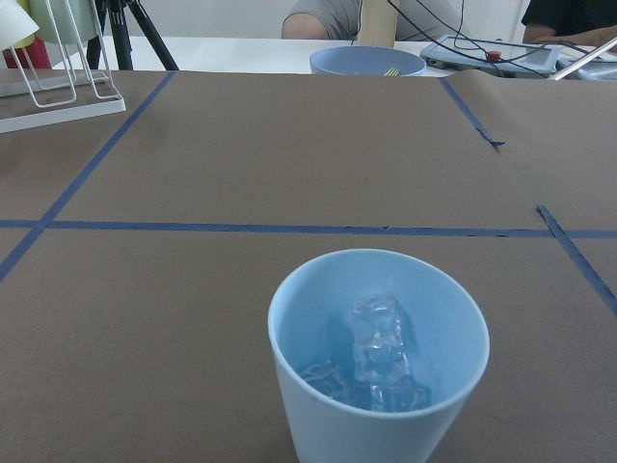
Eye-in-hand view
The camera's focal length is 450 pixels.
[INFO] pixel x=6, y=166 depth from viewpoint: 42.1 cm
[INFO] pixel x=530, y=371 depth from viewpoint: 24.4 cm
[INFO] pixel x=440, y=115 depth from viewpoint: 54.8 cm
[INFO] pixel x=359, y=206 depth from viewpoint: 37.6 cm
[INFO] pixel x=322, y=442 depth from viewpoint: 15.0 cm
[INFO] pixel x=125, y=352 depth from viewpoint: 24.9 cm
